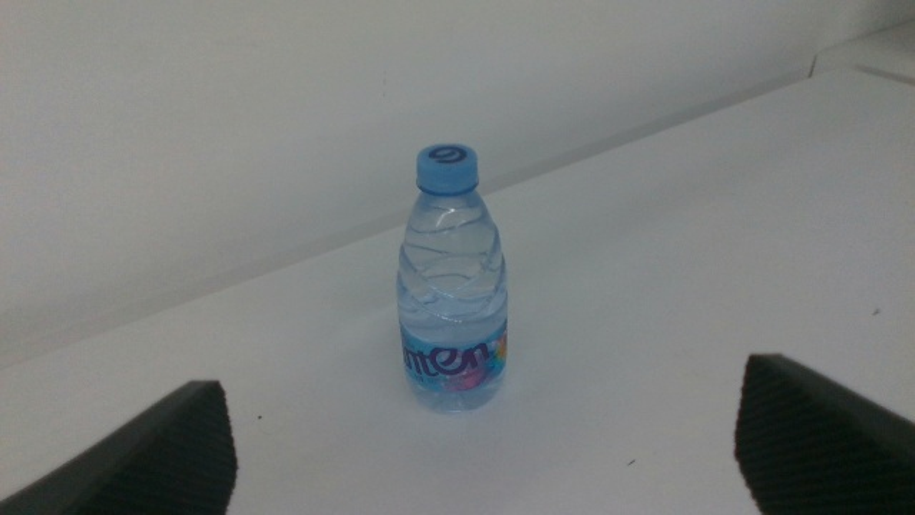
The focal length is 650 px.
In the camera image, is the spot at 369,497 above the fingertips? no
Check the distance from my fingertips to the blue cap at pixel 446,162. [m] 0.219
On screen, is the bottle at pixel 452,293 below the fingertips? no
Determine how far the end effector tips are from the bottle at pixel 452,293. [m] 0.233
